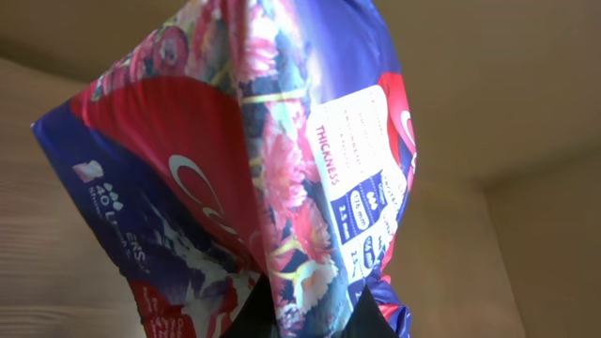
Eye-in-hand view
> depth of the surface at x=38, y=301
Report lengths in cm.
41.4
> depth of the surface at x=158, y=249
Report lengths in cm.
9.4
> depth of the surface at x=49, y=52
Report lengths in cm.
50.6
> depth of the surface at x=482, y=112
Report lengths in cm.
66.5
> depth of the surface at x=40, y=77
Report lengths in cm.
53.2
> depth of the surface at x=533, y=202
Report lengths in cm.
92.6
